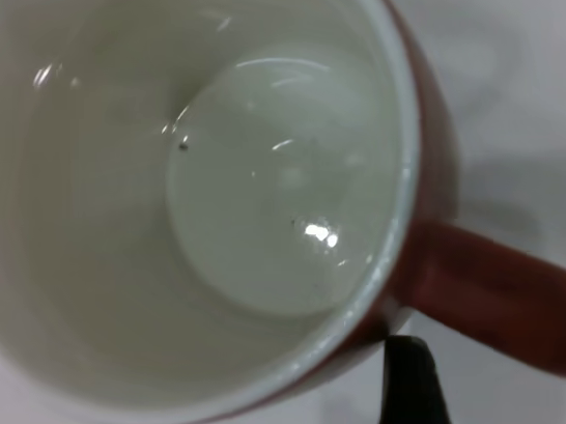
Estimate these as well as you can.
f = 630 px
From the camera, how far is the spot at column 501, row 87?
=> Measured from the camera, the spot at column 501, row 87 is 15.0 cm away.
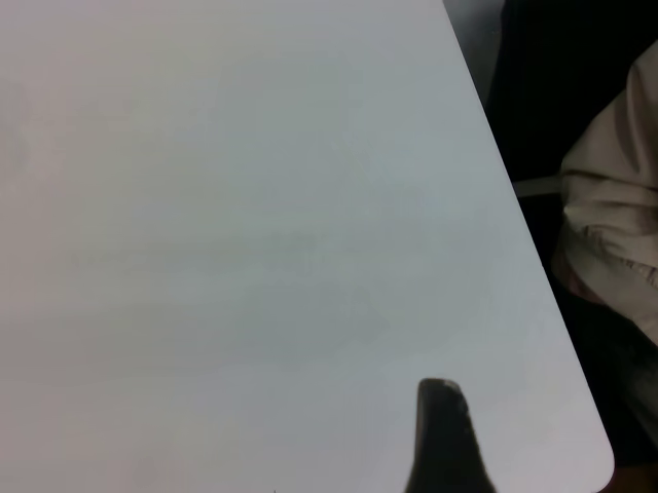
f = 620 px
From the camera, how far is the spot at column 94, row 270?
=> Measured from the camera, the spot at column 94, row 270 is 49.8 cm away.
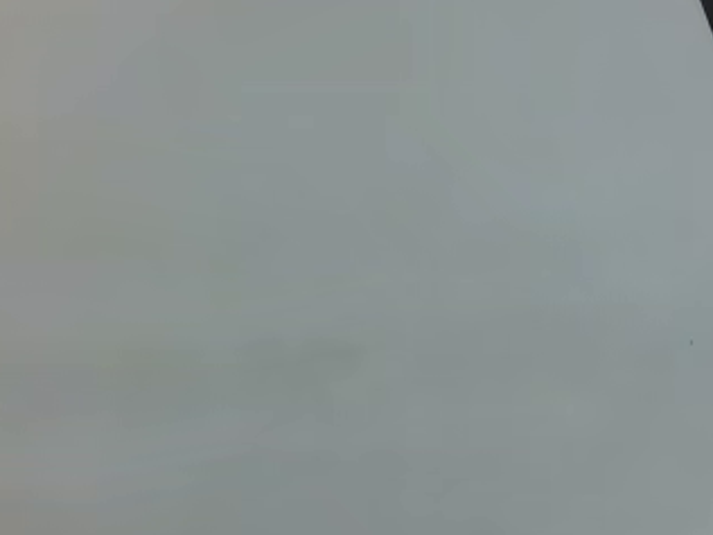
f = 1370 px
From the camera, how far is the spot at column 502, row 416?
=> Measured from the camera, the spot at column 502, row 416 is 51.3 cm away.
